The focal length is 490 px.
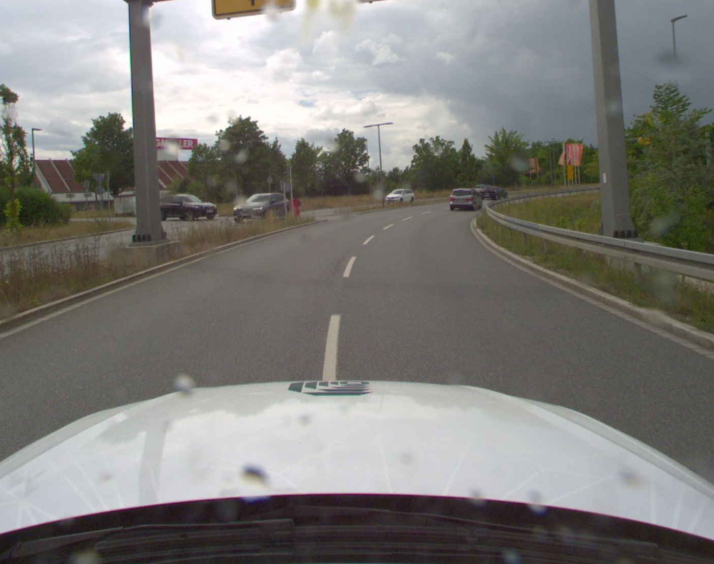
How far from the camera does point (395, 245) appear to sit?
14.9 metres

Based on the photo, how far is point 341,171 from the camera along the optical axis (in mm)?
66220

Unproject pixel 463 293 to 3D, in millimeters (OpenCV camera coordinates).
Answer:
(1632, 140, 8005)

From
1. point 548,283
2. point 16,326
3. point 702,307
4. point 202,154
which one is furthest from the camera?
point 202,154

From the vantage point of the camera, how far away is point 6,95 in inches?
628

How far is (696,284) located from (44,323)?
8717 millimetres

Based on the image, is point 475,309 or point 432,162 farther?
point 432,162

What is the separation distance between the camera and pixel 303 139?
58.5 meters

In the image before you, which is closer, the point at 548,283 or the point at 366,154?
the point at 548,283

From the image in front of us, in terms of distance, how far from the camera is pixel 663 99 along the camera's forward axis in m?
20.5

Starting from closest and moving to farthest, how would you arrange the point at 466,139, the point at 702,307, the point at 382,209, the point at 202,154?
the point at 702,307 < the point at 382,209 < the point at 202,154 < the point at 466,139

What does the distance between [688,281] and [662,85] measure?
58.1 ft

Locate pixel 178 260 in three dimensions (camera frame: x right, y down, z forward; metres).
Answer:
(-3.98, -0.46, 10.80)

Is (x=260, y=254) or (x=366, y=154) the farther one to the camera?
(x=366, y=154)

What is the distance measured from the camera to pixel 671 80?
20.2m

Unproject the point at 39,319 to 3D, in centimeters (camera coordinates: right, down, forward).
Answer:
(-402, 47, 616)

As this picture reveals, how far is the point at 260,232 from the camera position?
18.5 metres

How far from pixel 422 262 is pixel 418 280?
7.76ft

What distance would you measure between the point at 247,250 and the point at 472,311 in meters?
8.21

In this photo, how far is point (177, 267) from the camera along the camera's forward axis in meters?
10.2

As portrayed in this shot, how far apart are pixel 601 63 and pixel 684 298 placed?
6183mm

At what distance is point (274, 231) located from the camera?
18.8 metres

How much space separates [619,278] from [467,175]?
64.1m
